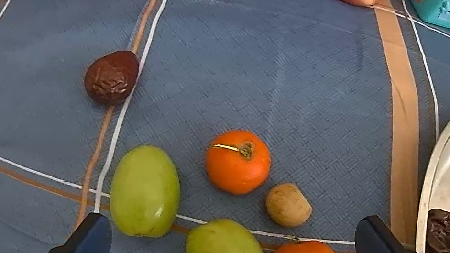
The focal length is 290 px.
1. Suppose something hits the dark dried date @ (111, 77) on the side opposite the small brown longan @ (288, 204). Does the dark dried date @ (111, 77) move right or left in the image?
right
2. Tap the small brown longan @ (288, 204) on its left side, camera view. Does the small brown longan @ (288, 204) end up closer or farther, relative to the dark dried date @ (111, 77)?
farther
